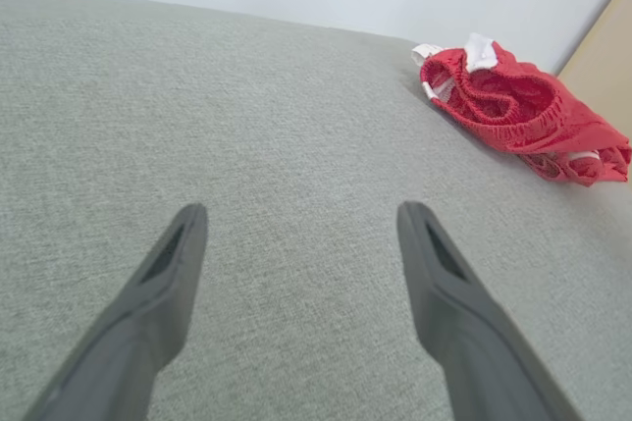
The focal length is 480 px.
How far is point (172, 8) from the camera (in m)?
0.39
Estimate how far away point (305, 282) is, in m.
0.20
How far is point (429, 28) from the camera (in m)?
0.90
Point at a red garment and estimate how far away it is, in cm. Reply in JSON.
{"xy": [508, 101], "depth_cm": 36.2}
